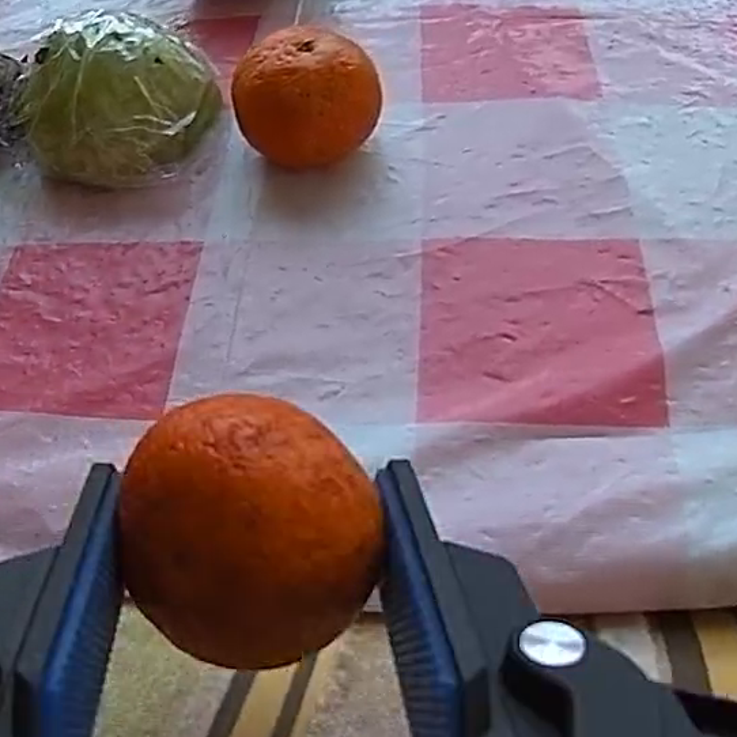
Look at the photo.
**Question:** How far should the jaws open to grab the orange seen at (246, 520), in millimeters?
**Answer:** 34 millimeters.

